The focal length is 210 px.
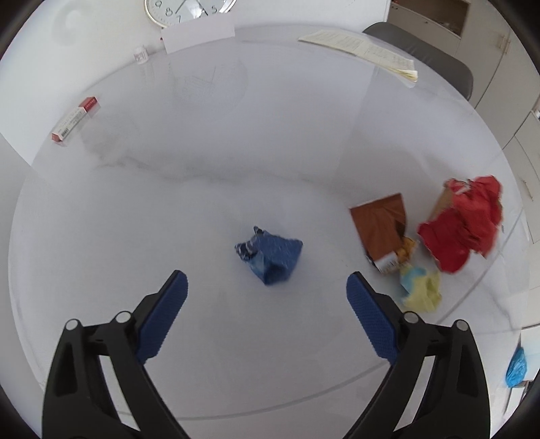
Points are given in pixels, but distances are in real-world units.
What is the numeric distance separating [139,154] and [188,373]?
245mm

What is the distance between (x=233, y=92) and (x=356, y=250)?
0.27 meters

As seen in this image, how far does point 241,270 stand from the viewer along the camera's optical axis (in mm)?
160

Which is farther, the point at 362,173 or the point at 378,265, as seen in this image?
the point at 362,173

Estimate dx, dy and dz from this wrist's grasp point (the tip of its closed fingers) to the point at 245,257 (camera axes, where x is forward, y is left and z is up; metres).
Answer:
(0.013, 0.014, 0.008)

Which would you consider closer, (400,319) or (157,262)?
(400,319)

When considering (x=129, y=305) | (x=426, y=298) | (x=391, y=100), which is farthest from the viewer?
(x=391, y=100)

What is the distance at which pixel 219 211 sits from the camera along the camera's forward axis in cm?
18.1

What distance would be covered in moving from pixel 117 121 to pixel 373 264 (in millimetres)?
414

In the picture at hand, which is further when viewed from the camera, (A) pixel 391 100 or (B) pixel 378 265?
(A) pixel 391 100

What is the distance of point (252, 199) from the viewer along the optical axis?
185 millimetres

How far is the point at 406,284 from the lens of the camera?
0.14 metres

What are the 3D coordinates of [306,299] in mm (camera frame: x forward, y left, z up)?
(149, -31, -61)

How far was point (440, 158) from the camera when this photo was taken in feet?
0.68

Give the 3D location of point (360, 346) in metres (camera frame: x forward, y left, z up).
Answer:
(0.130, -0.075, -0.100)

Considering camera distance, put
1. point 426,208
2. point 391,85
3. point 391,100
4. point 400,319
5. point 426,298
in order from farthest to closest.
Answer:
point 391,85 > point 391,100 > point 426,208 > point 426,298 > point 400,319

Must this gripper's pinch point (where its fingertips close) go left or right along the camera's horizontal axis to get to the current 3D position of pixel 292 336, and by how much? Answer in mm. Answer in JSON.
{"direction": "right", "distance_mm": 20}

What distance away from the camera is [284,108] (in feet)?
0.78

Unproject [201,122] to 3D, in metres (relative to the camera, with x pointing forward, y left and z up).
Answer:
(0.233, 0.081, 0.122)

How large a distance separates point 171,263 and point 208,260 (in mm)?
34

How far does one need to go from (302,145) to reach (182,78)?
0.28 metres

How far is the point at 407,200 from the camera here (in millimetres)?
181

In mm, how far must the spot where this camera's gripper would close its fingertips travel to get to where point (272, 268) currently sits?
9

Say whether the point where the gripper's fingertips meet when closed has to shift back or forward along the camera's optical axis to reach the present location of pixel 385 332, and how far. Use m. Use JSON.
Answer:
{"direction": "back", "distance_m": 0.068}

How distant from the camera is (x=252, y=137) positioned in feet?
0.71

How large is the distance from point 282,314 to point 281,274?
3.1cm

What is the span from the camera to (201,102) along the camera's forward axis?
253 millimetres
